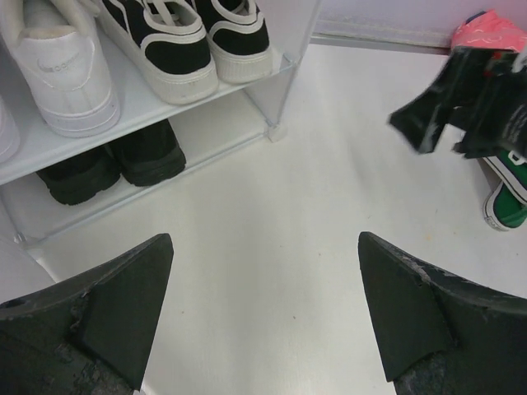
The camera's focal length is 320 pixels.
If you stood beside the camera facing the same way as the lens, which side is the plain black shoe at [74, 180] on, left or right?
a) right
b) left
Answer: b
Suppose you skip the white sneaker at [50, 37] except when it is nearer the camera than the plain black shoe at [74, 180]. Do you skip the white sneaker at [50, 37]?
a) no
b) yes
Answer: a
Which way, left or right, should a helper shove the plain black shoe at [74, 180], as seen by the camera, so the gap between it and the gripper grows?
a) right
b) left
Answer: b
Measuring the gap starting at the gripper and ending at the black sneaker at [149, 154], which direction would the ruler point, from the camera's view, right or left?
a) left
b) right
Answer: a
